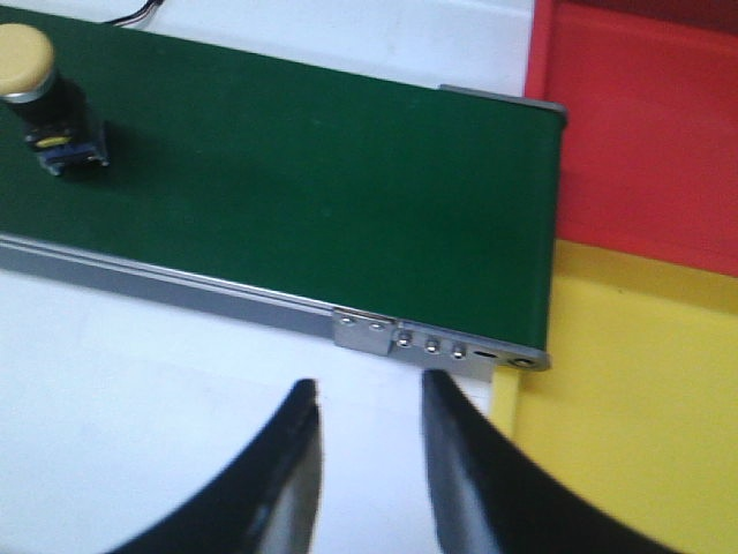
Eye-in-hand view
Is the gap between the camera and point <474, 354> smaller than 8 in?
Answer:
No.
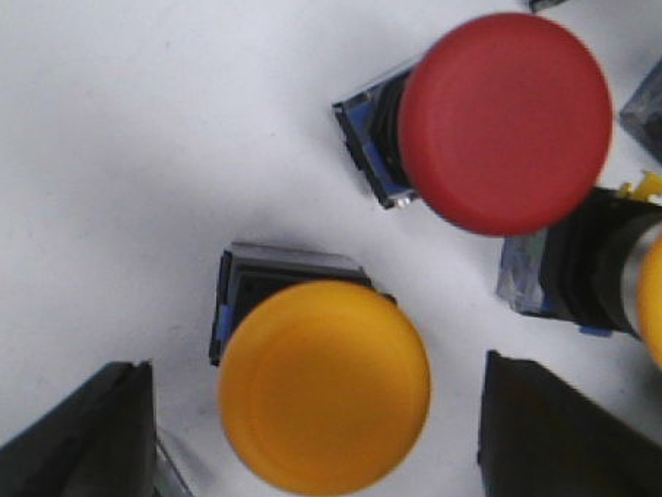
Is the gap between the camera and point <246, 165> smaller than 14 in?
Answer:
Yes.
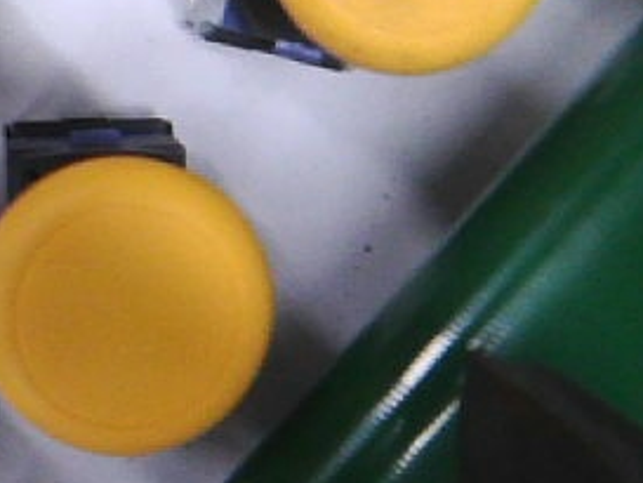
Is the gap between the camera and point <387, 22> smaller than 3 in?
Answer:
No.
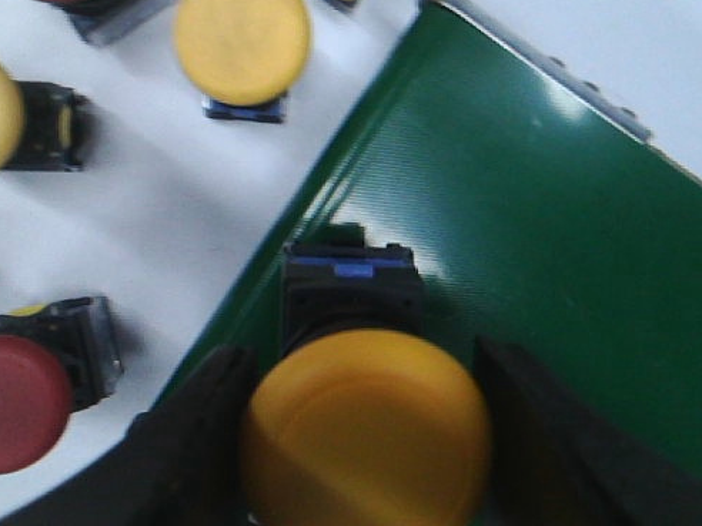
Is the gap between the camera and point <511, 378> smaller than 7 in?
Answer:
Yes.
